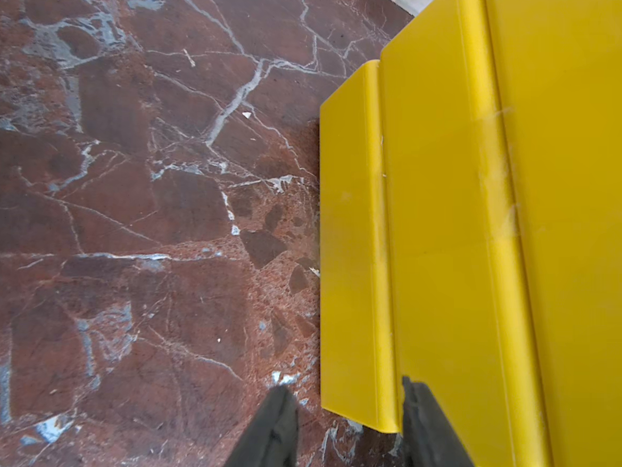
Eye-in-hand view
If the robot was trying to centre the yellow plastic drawer at pixel (463,328), did its aim overshoot to the right? Answer in JSON. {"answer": "no"}
A hand reaching in from which edge of the photo is less likely to knock the yellow plastic drawer at pixel (463,328), right or left? Answer in JSON. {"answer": "left"}
